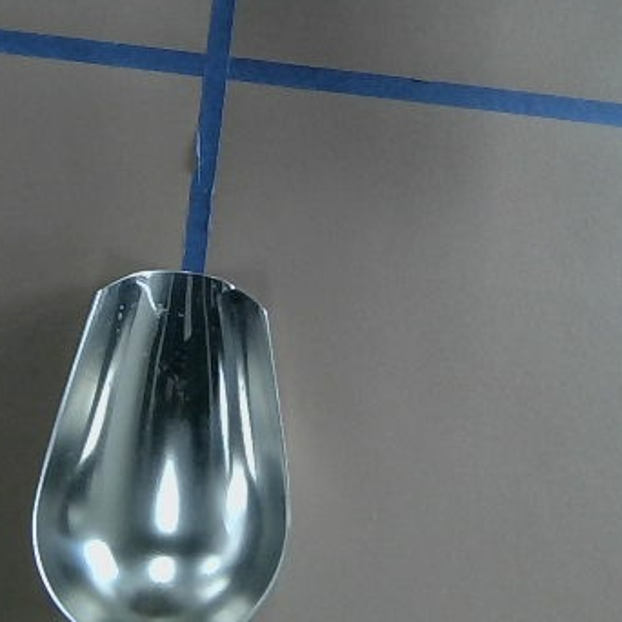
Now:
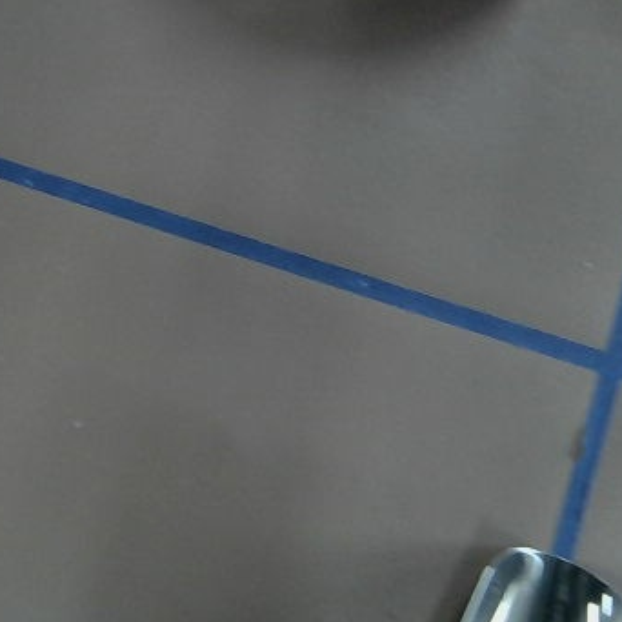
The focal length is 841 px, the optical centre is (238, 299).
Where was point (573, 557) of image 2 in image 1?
[203, 269]
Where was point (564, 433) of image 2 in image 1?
[177, 147]
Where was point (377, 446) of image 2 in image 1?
out of view
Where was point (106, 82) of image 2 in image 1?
out of view
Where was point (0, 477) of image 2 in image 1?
out of view
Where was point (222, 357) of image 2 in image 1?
out of view
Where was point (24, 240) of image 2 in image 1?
out of view
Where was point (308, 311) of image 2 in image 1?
out of view
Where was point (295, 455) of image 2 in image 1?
out of view
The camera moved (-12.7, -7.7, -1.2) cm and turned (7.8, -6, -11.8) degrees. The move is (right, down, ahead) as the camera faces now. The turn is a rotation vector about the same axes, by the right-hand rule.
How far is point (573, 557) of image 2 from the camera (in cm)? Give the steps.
Same point in image 1: (203, 269)
Lens distortion: small
With the camera's turn undone = (203, 269) rotated by (-7.8, 6, 11.8) degrees = (286, 386)
Shift in x = 286 − 573 = -287 px
Pixels from centre = 286 − 238 = 48 px
Depth = (focal length × move right − pixels from centre × move ahead) / shift = (841 × (-12.7) − 48 × (-1.2)) / (-287) = (-10680.7 − (-57.6)) / (-287) = -10623.1 / (-287) = 37.0 cm
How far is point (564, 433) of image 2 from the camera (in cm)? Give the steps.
Same point in image 1: (177, 147)
Lens distortion: small
With the camera's turn undone = (177, 147) rotated by (-7.8, 6, 11.8) degrees = (285, 262)
Shift in x = 285 − 564 = -279 px
Pixels from centre = 285 − 238 = 47 px
Depth = (focal length × move right − pixels from centre × move ahead) / shift = (841 × (-12.7) − 47 × (-1.2)) / (-279) = (-10680.7 − (-56.4)) / (-279) = -10624.3 / (-279) = 38.1 cm
